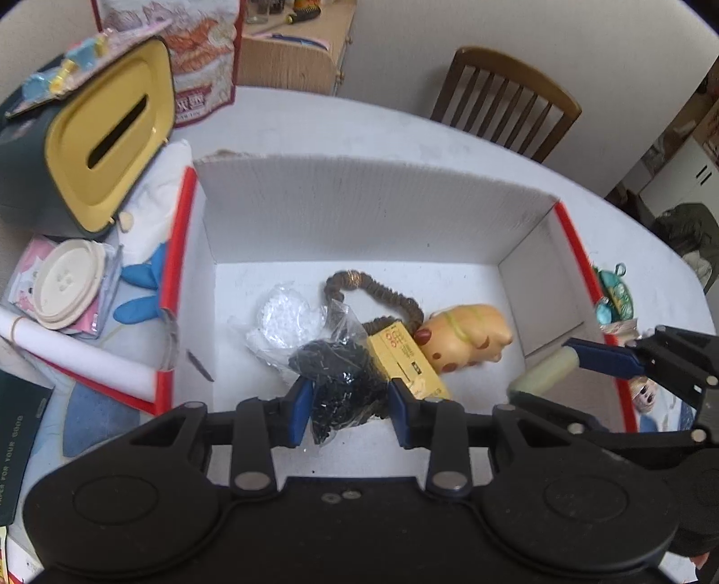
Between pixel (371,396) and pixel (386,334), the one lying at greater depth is pixel (386,334).
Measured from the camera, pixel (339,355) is 0.154 m away.
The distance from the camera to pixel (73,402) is 0.182 m.
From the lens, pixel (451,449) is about 0.072 m away.
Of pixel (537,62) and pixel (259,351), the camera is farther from pixel (537,62).
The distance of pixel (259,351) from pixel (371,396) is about 0.101 m.
